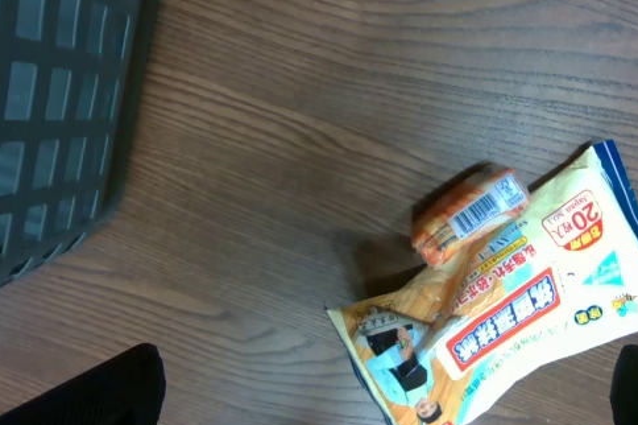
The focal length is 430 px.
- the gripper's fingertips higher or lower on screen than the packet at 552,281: lower
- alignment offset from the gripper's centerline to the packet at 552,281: right: 0.114 m, down: 0.089 m
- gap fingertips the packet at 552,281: 0.218 m
